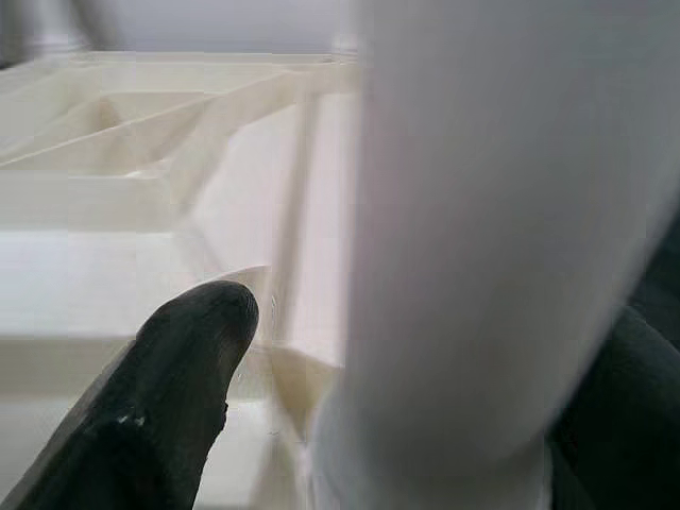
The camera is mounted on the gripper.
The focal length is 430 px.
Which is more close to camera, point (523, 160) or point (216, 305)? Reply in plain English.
I'd say point (523, 160).
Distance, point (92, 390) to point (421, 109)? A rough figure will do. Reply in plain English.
The distance is about 59 mm.
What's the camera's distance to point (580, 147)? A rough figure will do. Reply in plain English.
Approximately 49 mm.
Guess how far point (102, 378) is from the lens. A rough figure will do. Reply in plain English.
That's 62 mm.
